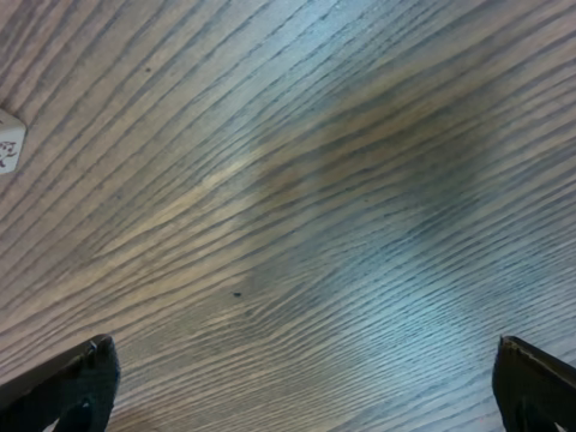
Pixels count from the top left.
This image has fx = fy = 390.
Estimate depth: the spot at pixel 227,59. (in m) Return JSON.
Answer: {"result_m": 0.175}
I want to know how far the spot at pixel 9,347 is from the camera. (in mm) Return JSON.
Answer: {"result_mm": 267}
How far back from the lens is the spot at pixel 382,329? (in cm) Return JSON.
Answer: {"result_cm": 20.9}
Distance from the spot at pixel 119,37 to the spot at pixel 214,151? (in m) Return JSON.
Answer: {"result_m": 0.066}
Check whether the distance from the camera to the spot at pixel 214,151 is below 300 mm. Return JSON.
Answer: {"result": true}
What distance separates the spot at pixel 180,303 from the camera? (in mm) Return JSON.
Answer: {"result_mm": 227}
